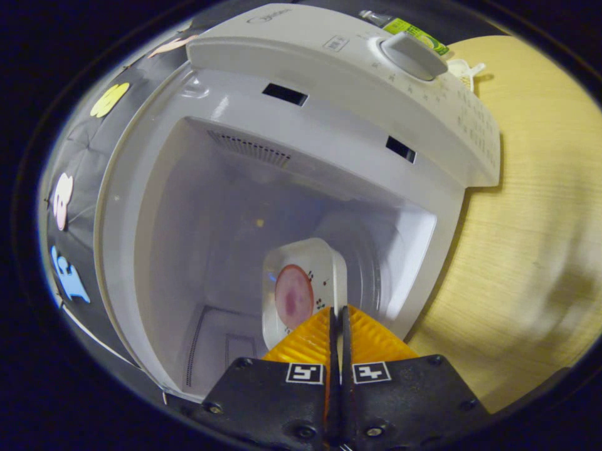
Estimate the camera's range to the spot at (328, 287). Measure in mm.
142 millimeters or so.

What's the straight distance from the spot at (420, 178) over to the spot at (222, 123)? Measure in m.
Approximately 0.126 meters.

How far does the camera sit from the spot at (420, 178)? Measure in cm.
It's roughly 11.3 centimeters from the lens.

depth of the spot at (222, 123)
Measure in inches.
Looks like 3.3 inches.

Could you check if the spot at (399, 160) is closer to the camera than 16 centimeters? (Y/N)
Y

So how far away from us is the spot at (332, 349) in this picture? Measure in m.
Roughly 0.079 meters.

